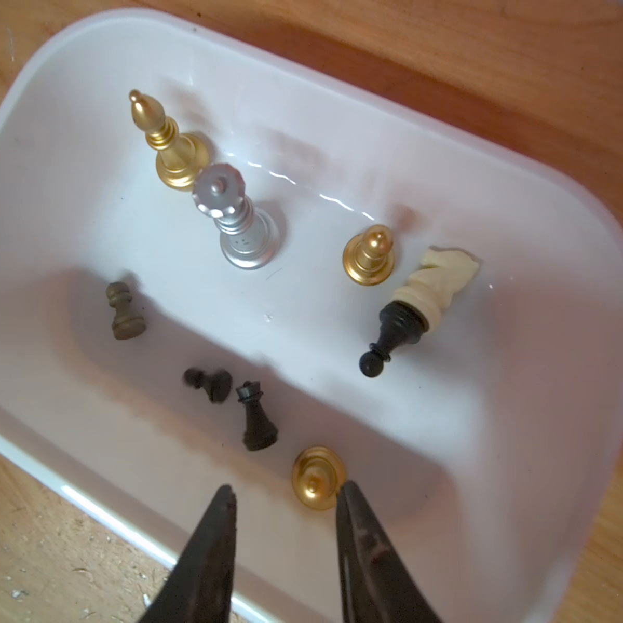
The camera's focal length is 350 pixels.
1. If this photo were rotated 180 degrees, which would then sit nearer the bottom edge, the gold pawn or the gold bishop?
the gold bishop
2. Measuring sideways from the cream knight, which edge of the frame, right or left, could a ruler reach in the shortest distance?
right
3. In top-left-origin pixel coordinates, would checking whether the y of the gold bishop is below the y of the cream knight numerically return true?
yes
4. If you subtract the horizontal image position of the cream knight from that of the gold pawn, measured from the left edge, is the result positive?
no
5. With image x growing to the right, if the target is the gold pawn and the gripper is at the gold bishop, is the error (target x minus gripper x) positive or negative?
positive
